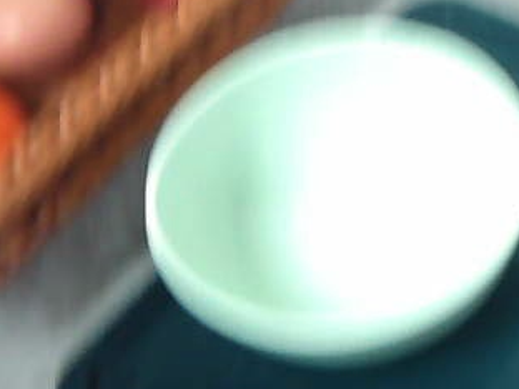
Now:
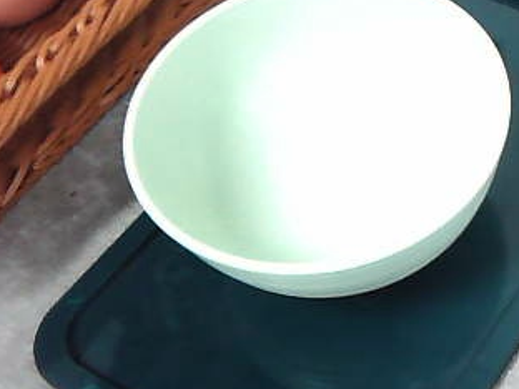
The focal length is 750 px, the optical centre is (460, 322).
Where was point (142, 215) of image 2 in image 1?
hidden
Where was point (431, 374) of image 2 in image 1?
out of view
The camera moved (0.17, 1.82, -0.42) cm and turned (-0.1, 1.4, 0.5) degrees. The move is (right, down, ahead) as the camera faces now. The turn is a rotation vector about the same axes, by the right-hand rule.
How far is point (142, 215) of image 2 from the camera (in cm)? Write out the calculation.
Match in image 1: hidden, so can't triangulate
Depth ≈ 32.0 cm
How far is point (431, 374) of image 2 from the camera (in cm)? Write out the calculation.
Match in image 1: out of view, so can't triangulate
Depth ≈ 28.0 cm
